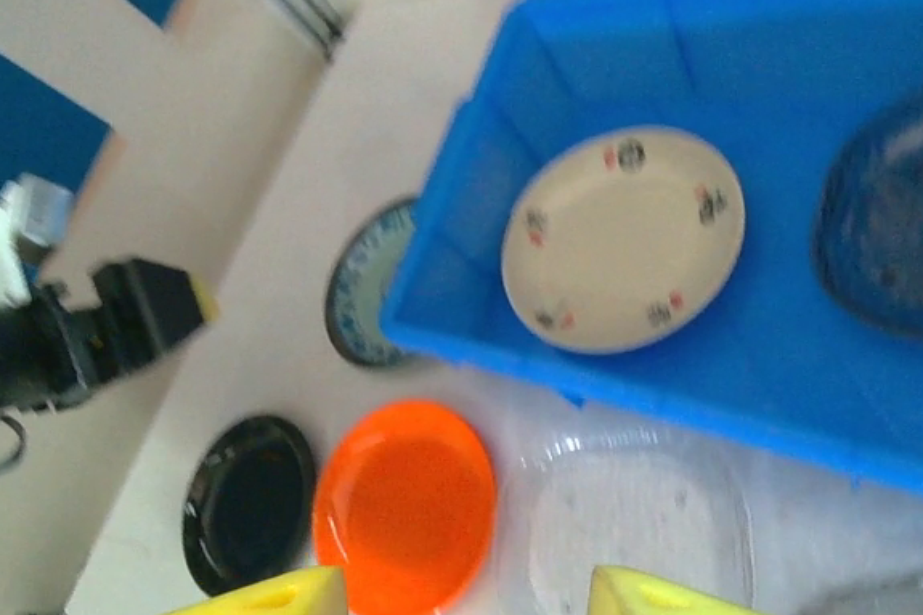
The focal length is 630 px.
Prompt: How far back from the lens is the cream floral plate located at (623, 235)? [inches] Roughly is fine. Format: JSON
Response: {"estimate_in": 16}

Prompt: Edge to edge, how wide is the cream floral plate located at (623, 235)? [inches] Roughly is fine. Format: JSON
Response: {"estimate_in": 6}

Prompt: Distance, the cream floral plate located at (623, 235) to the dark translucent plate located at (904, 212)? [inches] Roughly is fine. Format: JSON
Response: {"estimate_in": 6}

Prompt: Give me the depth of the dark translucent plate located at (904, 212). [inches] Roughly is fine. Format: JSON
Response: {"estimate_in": 13}

